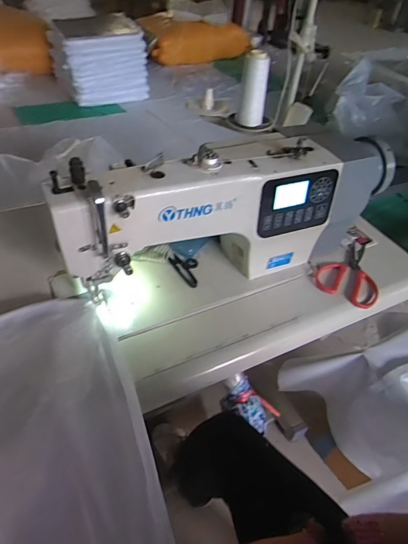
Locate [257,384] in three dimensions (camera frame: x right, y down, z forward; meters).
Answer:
(0.200, 0.418, 1.422)

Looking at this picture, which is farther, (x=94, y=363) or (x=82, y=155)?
(x=82, y=155)

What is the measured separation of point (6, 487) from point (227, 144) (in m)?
0.588

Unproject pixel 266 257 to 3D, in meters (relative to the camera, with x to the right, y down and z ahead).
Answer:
(0.117, -0.028, 0.715)

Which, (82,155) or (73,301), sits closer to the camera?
(73,301)

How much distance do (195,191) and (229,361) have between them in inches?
11.05

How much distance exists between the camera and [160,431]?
45.55 inches

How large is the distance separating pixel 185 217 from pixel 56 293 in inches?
11.07

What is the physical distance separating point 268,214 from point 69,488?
47.3 centimetres

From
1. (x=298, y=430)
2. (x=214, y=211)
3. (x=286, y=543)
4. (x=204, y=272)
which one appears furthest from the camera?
(x=298, y=430)

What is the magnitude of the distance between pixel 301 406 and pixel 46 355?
0.967 metres

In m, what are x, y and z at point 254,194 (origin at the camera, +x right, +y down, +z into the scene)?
(0.078, -0.121, 0.588)

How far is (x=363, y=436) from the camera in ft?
3.024

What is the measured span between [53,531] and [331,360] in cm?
76.1

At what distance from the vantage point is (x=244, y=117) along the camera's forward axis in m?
1.005

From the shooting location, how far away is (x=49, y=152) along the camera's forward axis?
180.3 cm

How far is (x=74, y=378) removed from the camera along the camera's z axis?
533mm

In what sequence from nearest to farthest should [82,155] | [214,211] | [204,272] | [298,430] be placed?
[214,211] < [204,272] < [298,430] < [82,155]

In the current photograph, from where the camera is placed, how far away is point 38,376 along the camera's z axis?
52.5 centimetres

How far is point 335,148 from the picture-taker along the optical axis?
752 millimetres

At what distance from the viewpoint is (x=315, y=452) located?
125.7 centimetres

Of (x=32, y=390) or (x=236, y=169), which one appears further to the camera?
(x=236, y=169)

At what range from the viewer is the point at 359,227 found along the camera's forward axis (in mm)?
876
